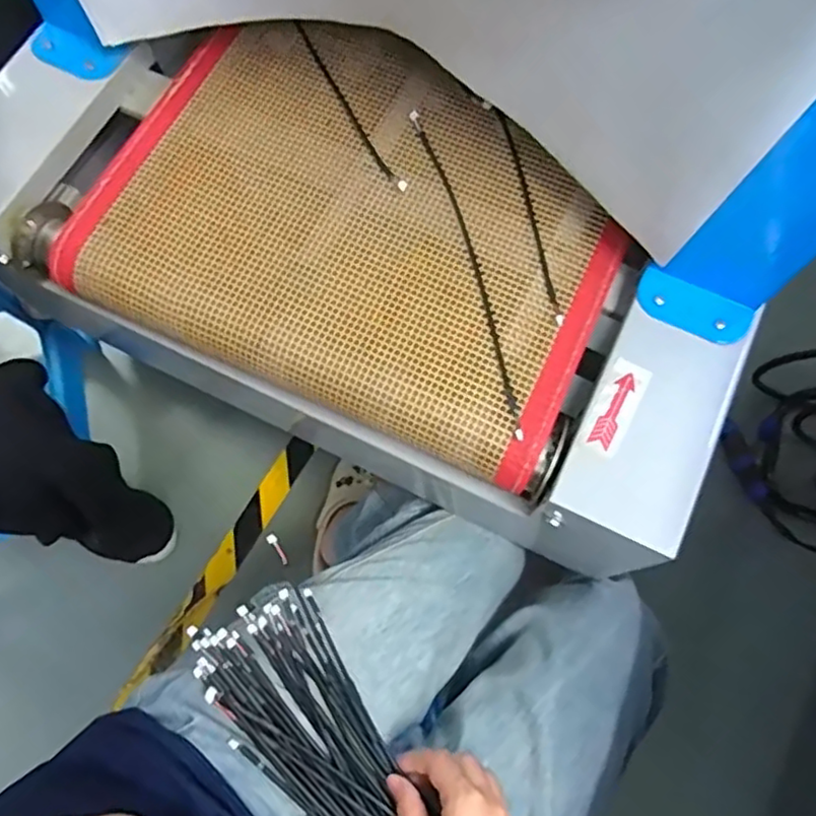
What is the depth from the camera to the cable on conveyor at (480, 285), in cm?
48.8
